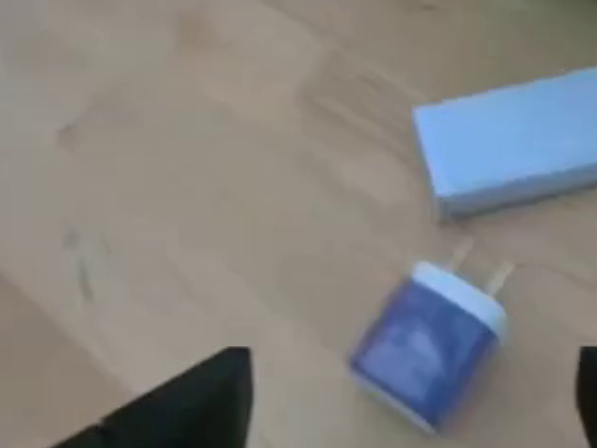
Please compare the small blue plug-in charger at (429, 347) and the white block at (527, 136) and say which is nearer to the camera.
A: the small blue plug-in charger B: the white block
A
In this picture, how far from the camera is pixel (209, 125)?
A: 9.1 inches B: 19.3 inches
A
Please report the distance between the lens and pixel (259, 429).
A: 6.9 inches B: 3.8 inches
A
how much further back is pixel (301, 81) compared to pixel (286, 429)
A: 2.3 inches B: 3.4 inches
A
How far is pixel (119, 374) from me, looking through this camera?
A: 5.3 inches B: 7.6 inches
B
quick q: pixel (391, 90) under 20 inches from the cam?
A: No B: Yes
B
